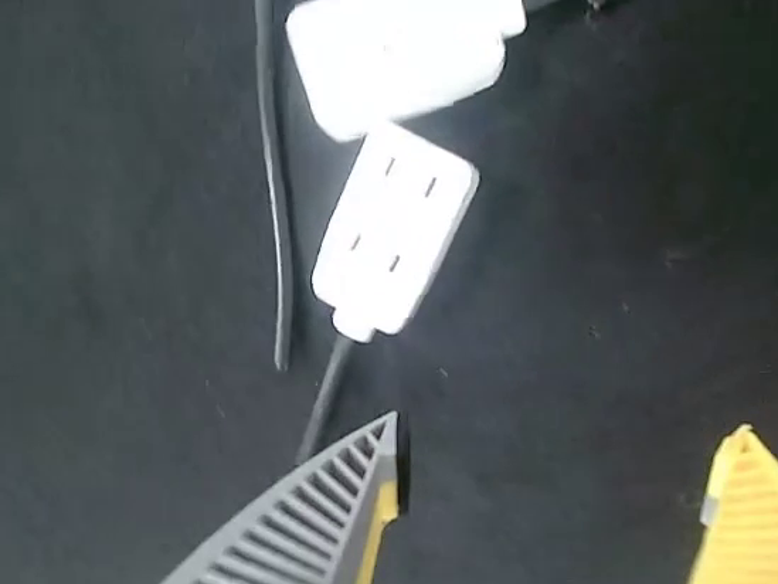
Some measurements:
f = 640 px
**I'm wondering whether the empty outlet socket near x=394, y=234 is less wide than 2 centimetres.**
no

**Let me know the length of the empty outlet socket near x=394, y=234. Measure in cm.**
~5.9 centimetres

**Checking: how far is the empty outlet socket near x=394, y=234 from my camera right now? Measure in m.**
~0.163 metres

